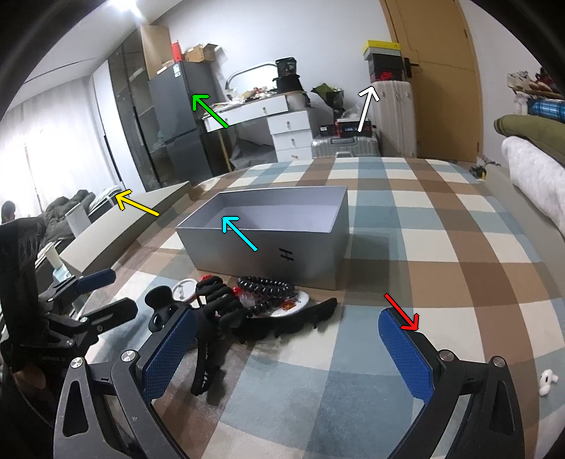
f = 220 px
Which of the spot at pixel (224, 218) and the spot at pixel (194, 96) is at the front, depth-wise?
the spot at pixel (224, 218)
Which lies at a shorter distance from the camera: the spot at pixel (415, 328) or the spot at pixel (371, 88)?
the spot at pixel (415, 328)
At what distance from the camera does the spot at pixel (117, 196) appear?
about 1.36 meters
